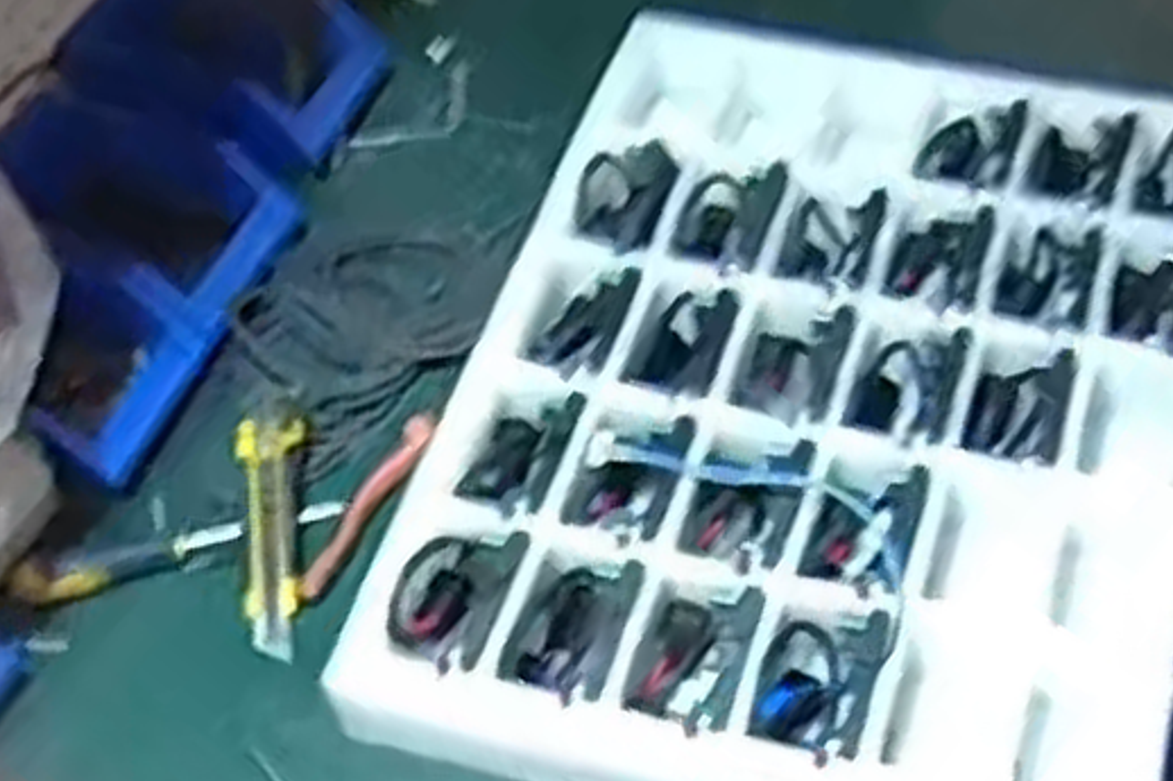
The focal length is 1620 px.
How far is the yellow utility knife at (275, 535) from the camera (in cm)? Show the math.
Edges: (271, 409), (271, 658)
Actual span across the view ≈ 14.6 cm
Span in the image = 658 - 409 = 249 px
Distance from the camera = focal length × actual span / span in the image = 1620 × 14.6 / 249 = 95.0 cm
